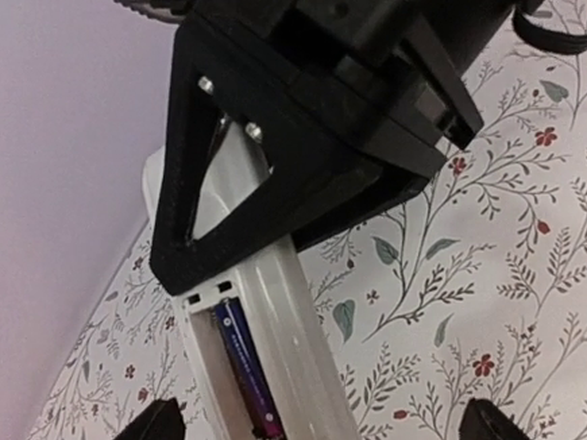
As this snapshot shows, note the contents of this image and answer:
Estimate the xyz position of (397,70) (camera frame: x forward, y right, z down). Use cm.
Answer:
(8.3, 2.0, -2.8)

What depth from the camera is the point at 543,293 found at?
10.29 inches

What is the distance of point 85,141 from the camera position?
546 millimetres

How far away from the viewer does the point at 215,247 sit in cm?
12.3

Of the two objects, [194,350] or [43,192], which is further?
[43,192]

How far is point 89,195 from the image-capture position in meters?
0.56

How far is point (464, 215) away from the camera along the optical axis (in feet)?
1.07

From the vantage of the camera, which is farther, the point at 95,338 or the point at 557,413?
the point at 95,338

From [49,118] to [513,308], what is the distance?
53.6 cm

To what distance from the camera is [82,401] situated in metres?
0.48

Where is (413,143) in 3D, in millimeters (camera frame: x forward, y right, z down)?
(105, 28, -18)

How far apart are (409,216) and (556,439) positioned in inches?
7.93

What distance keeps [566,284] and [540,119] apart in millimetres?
142

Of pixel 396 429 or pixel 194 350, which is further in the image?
pixel 396 429

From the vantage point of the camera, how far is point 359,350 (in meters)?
0.32

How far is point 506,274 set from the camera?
0.930 feet

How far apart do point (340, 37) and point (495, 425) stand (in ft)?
0.26

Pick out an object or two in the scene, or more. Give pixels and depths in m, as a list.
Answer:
- white remote control (284, 332): 0.127 m
